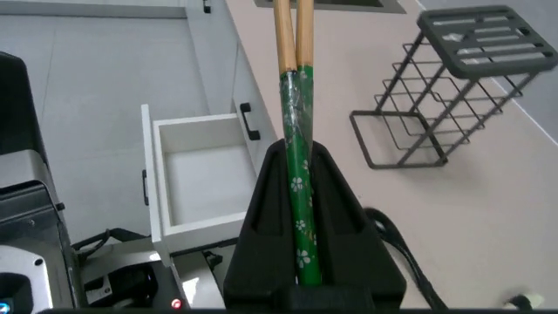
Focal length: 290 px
the spot at <418, 226>/the spot at <329, 95> farther from lens: The spot at <329, 95>
estimated depth of the spot at <175, 269>: 83.7 cm
the spot at <182, 98> observed depth: 144.2 cm
the spot at <339, 84> camera range: 56.3 cm
distance from camera to the spot at <452, 255>: 40.3 cm
estimated depth of the spot at <57, 283>: 31.2 cm
